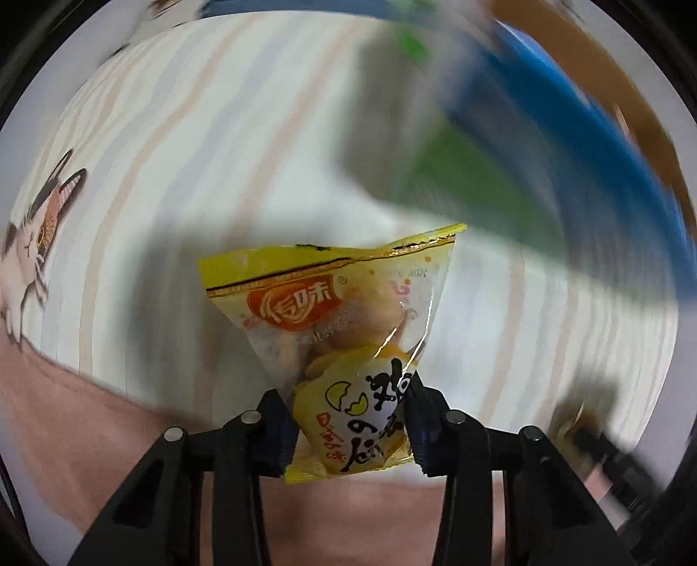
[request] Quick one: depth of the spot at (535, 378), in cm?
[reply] 12.1
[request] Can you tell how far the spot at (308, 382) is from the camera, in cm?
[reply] 7.7
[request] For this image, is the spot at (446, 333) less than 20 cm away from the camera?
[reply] Yes
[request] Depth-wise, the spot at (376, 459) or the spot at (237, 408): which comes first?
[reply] spot at (376, 459)
